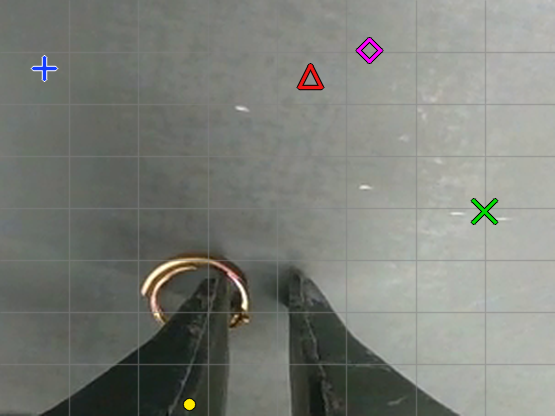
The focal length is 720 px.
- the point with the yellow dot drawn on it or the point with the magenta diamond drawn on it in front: The point with the yellow dot drawn on it.
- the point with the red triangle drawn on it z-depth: 0.12m.
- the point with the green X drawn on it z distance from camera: 0.14m.
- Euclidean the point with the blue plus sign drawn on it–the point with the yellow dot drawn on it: 0.07m.
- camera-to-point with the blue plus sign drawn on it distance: 0.12m.
